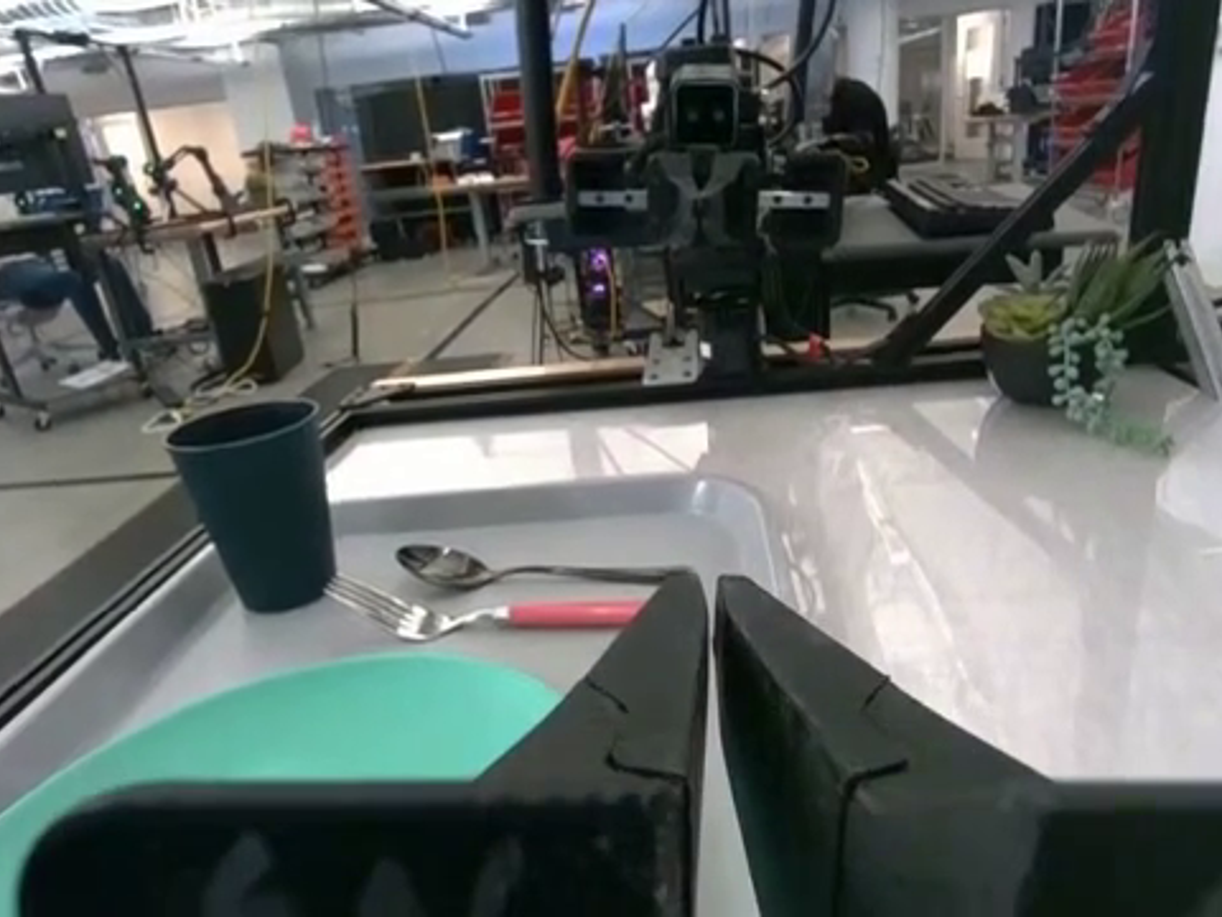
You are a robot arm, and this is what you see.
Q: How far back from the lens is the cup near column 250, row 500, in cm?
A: 43.2 centimeters
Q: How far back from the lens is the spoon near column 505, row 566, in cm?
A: 46.5 centimeters
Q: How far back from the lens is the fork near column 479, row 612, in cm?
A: 41.2 centimeters
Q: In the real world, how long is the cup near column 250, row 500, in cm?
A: 11.7 centimeters
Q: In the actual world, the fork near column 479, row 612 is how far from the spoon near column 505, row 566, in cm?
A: 5.6 centimeters
